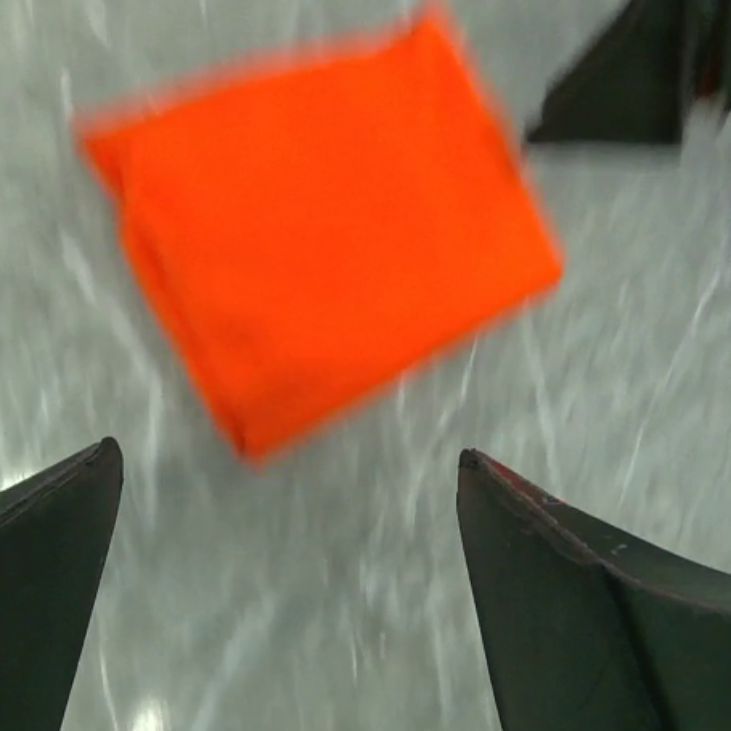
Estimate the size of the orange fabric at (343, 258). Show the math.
Real span: about 20.6 cm
Edges: (262, 65), (394, 377)
Apparent span = sqrt((394 - 262)^2 + (377 - 65)^2) = 339 px
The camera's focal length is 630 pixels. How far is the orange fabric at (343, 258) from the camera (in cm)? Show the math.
Distance = focal length * real span / apparent span = 630 * 20.6 / 339 = 38.3 cm
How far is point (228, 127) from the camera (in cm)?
36.1
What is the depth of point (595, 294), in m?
0.45
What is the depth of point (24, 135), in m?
0.34
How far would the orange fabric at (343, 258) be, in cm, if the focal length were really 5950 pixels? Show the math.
Distance = focal length * real span / apparent span = 5950 * 20.6 / 339 = 361.6 cm
